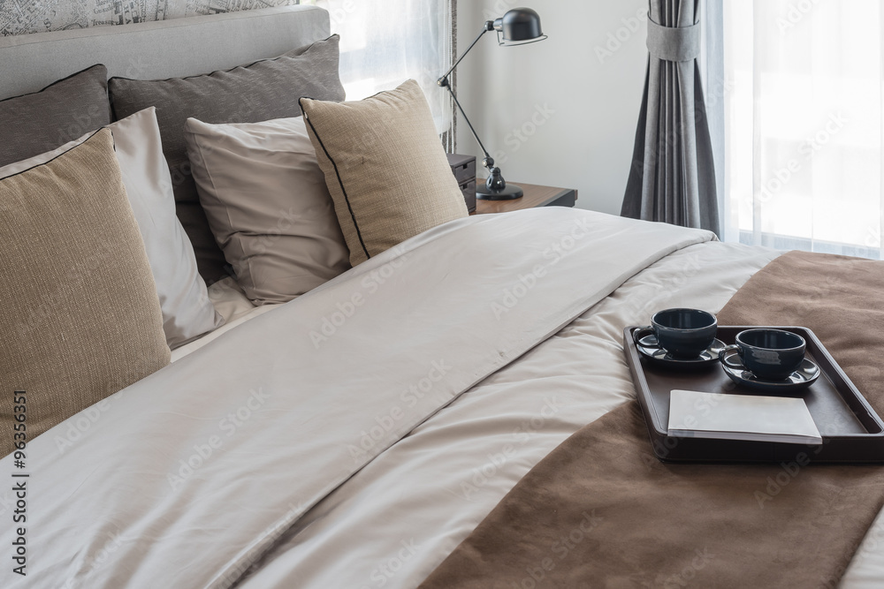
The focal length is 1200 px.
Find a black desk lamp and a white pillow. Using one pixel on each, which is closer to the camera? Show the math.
Black desk lamp: pixel (507, 36), depth ≈ 359.5 cm
White pillow: pixel (267, 205), depth ≈ 266.0 cm
Compare the depths: 266.0 < 359.5
Closer to the camera: white pillow
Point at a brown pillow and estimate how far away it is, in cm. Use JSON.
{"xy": [384, 168], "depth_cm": 268.9}
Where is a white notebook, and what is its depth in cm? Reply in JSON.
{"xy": [741, 417], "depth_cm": 201.4}
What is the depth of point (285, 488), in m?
1.914
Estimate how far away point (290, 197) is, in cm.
268.4
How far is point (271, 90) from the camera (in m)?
2.869
